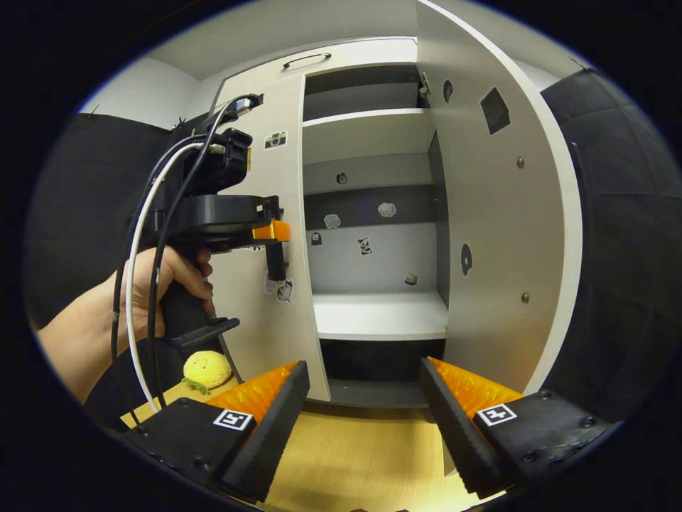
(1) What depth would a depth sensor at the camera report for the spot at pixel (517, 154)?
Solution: 9.5 cm
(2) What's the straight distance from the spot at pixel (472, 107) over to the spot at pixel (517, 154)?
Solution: 9.4 cm
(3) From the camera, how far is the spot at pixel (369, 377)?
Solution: 45.9 cm
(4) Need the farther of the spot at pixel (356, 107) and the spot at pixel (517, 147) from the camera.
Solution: The spot at pixel (356, 107)
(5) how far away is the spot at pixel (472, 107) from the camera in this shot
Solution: 13.9 cm
